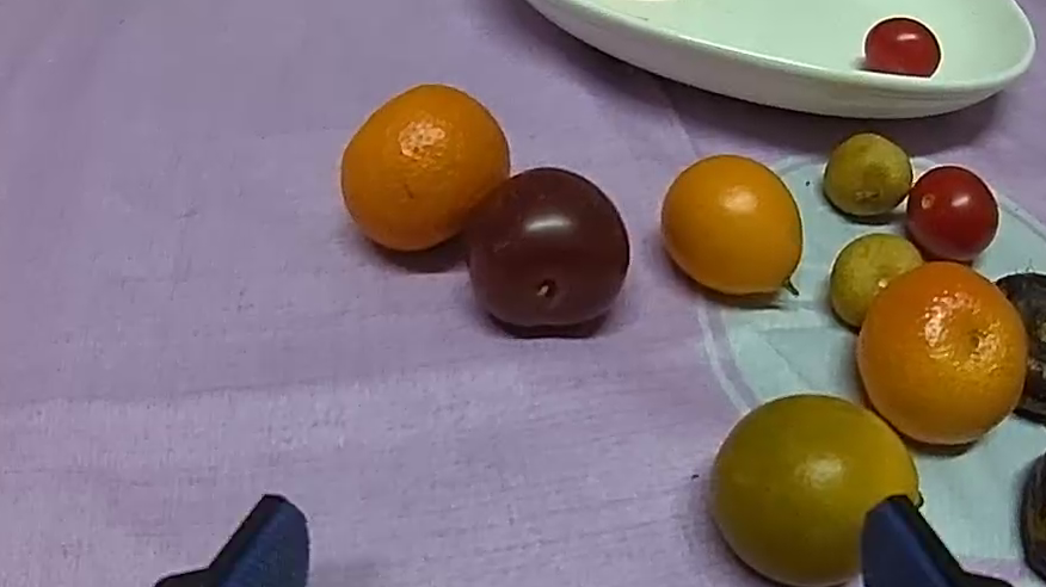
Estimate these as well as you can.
Listing the yellow-orange fruit at (807, 487) and the plum by position from left to right, someone accidentally reversed the order. Which ended up first, the yellow-orange fruit at (807, 487) or the plum? the yellow-orange fruit
If the cherry tomato at (902, 48) is ranked as less distant from the camera than the plum, is that ranking wrong or correct? wrong
Looking from the camera, should the label 'the plum is on the right of the cherry tomato at (902, 48)' be rejected? yes
Within the frame, could more equal-width items be lined up side by side to the left of the yellow-orange fruit at (807, 487) than to its right? yes
Would you be wrong to say the white oval dish at (998, 16) is in neither the centre nor the right of the picture? yes
